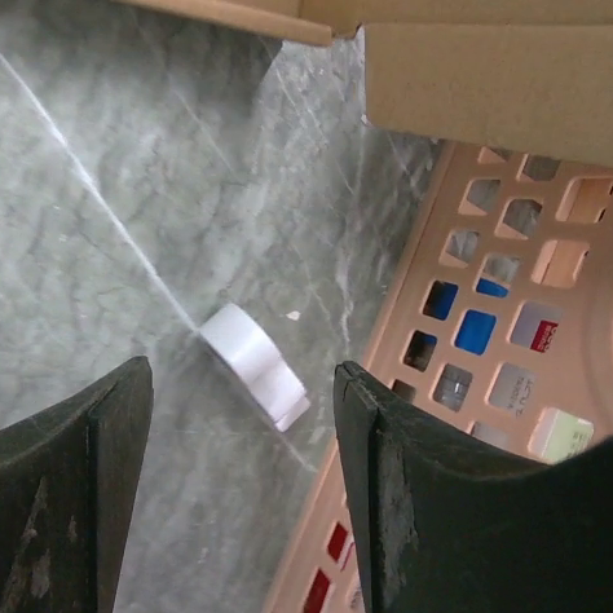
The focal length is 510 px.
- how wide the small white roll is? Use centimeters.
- 1.5 cm
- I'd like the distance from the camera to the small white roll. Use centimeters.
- 16.1 cm
